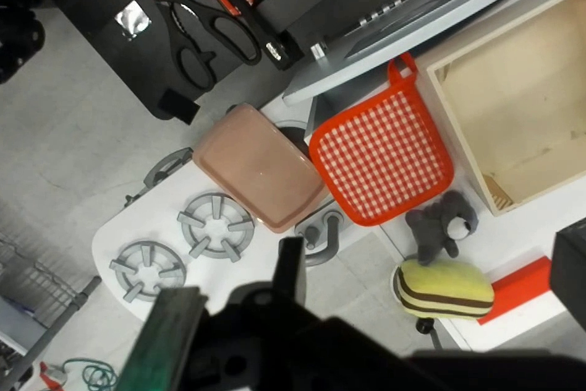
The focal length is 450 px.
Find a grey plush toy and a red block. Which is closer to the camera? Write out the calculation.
Grey plush toy: pixel (439, 226), depth ≈ 39.9 cm
Red block: pixel (519, 287), depth ≈ 44.5 cm
Compare the depths: 39.9 < 44.5
Closer to the camera: grey plush toy
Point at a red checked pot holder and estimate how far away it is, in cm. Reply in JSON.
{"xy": [382, 159], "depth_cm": 39.7}
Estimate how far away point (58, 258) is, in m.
1.35
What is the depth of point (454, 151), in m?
0.40
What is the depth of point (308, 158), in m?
0.78
